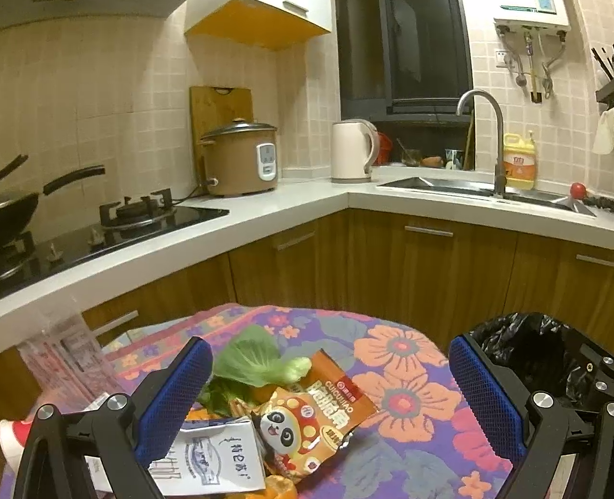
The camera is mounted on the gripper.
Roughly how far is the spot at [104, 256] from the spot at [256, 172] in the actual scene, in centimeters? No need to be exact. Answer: 58 centimeters
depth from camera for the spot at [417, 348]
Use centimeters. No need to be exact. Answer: 34 centimeters
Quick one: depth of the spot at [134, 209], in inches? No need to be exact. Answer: 26 inches
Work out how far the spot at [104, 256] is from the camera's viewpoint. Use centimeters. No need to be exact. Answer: 44 centimeters
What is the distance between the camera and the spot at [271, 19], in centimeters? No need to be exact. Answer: 90 centimeters
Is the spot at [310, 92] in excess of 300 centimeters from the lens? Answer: No
